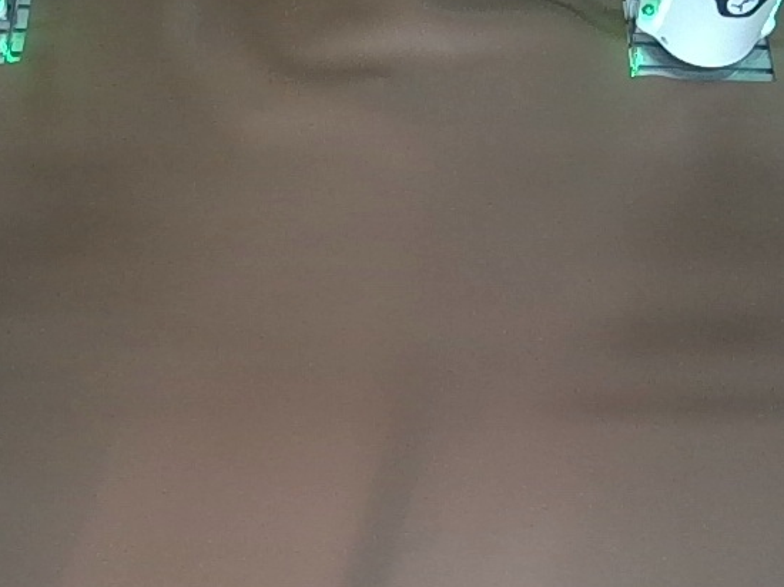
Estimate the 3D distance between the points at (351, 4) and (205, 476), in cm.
67.2
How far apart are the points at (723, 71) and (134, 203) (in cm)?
79.8
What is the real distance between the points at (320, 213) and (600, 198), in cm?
35.8
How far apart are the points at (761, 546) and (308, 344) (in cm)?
56.5
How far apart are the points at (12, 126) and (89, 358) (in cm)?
34.6
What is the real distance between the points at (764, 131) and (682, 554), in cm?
57.6
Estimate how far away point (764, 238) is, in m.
1.164
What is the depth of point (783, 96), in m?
1.227
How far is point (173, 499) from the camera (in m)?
1.060
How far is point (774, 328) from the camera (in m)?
1.127
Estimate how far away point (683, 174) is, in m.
1.191
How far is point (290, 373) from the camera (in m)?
1.110
